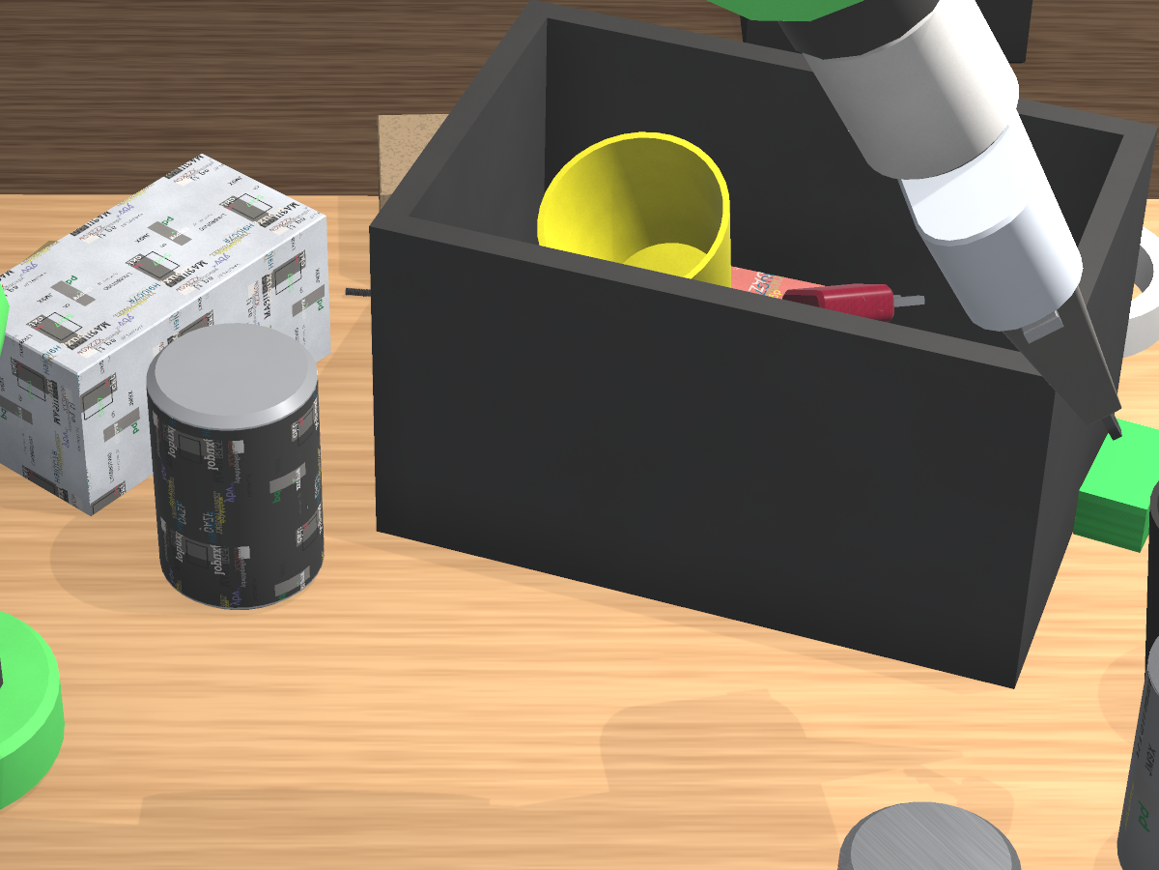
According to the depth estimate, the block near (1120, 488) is 1.52 meters from the camera.
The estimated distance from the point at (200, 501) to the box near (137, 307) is 0.12 meters.
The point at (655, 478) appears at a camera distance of 1.45 meters.
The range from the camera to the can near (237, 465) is 1.42 meters.
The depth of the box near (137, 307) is 1.51 meters.
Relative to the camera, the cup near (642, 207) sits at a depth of 1.52 meters.
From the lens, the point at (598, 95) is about 1.57 meters away.
